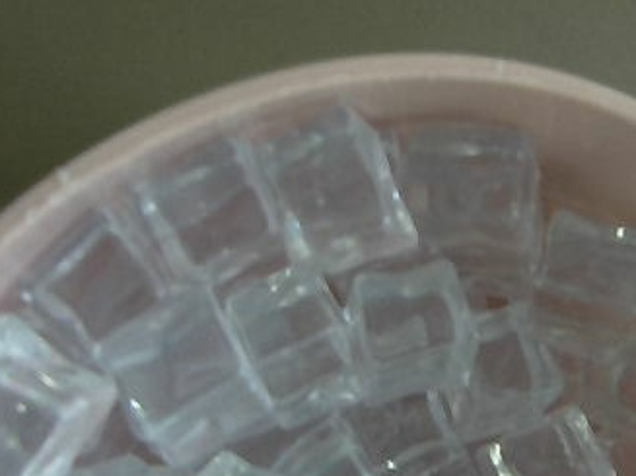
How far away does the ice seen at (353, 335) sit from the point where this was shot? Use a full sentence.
The depth of the ice seen at (353, 335) is 19.3 cm.
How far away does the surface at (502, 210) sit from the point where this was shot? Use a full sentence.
The depth of the surface at (502, 210) is 18.9 cm.
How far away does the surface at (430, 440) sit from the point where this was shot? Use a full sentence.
The depth of the surface at (430, 440) is 20.1 cm.
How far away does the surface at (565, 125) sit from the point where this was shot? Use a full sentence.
The depth of the surface at (565, 125) is 17.8 cm.
